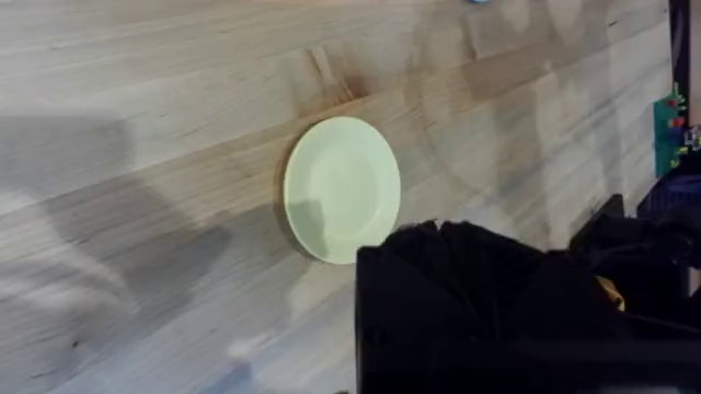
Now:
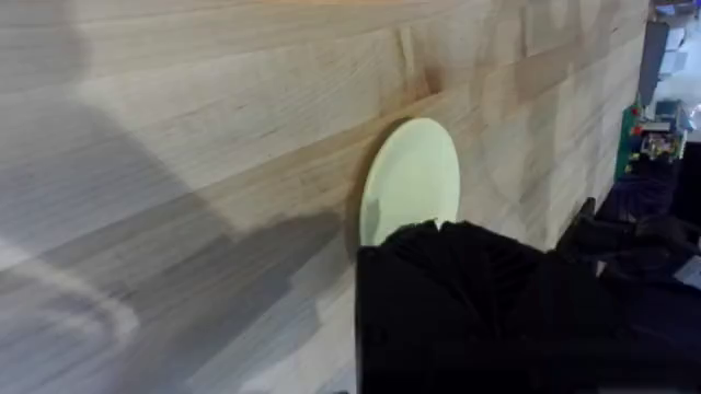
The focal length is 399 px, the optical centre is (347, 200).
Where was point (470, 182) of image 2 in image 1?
[421, 173]
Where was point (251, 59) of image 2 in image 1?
[169, 82]
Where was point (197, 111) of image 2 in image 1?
[127, 118]
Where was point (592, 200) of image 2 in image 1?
[617, 197]
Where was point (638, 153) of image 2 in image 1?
[685, 147]
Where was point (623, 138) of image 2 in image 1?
[660, 131]
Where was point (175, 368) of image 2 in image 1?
[123, 301]
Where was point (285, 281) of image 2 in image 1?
[217, 246]
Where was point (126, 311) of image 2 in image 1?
[81, 253]
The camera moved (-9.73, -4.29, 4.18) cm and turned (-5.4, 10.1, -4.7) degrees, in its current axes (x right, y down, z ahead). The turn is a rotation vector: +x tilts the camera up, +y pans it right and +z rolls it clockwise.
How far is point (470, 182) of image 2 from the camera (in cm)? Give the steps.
Same point in image 1: (421, 173)
Lens distortion: small
Corrected for the turn = (421, 173) rotated by (5.4, -10.1, 4.7) degrees = (354, 139)
Parallax in x = 354 - 470 = -116 px
Pixels from centre = 354 - 347 = 7 px
Depth = (focal length · move right - pixels from centre · move ahead) / parallax = (399 · (-9.73) - 7 · 4.18) / (-116) = (-3882.27 - 29.26) / (-116) = -3911.53 / (-116) = 33.7 cm
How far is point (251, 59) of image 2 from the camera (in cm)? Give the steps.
Same point in image 1: (169, 82)
Lens distortion: small
Corrected for the turn = (169, 82) rotated by (5.4, -10.1, 4.7) degrees = (81, 5)
Parallax in x = 81 - 251 = -170 px
Pixels from centre = 81 - 347 = -266 px
Depth = (focal length · move right - pixels from centre · move ahead) / parallax = (399 · (-9.73) - (-266) · 4.18) / (-170) = (-3882.27 - (-1111.88)) / (-170) = -2770.39 / (-170) = 16.3 cm
